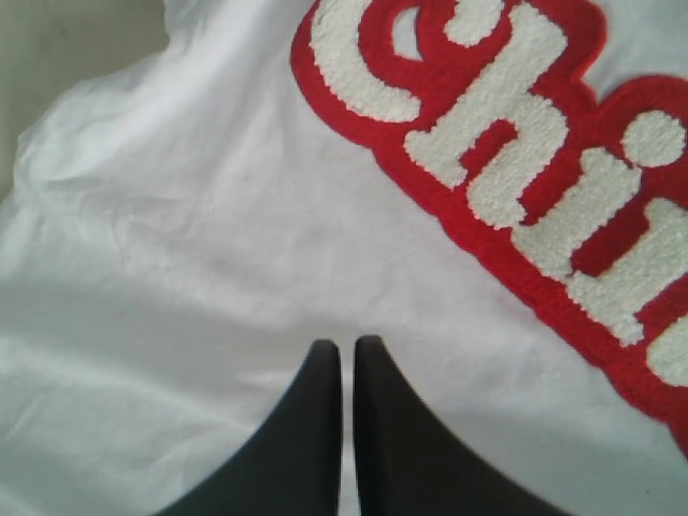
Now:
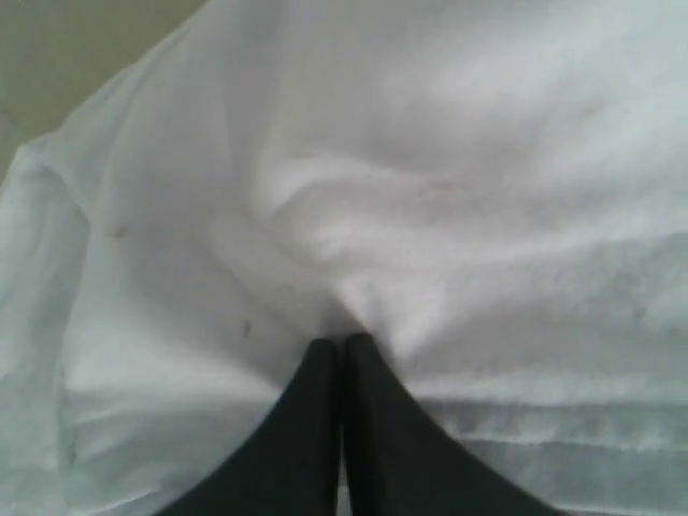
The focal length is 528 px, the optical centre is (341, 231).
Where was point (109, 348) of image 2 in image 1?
[206, 131]
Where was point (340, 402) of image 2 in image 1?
on the gripper
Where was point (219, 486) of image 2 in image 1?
on the gripper
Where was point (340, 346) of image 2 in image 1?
on the gripper
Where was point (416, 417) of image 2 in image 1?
on the gripper
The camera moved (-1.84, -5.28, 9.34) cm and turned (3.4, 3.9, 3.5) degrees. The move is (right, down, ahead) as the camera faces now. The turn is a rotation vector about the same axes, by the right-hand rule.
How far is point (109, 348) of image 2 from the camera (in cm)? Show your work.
Match in image 1: (206, 131)
Lens distortion: small
With the camera's turn undone = (206, 131) rotated by (-3.4, -3.9, -3.5) degrees = (163, 171)
Parallax in y = 171 - 348 = -177 px
Pixels from centre = 171 - 231 = -60 px
Depth = (focal length · move down - pixels from centre · move ahead) / parallax = (528 · (-5.28) - (-60) · 9.34) / (-177) = (-2787.84 - (-560.4)) / (-177) = -2227.44 / (-177) = 12.6 cm
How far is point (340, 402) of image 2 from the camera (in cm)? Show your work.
Match in image 1: it moves with the camera, so can't triangulate
Estimated depth ≈ 10.3 cm
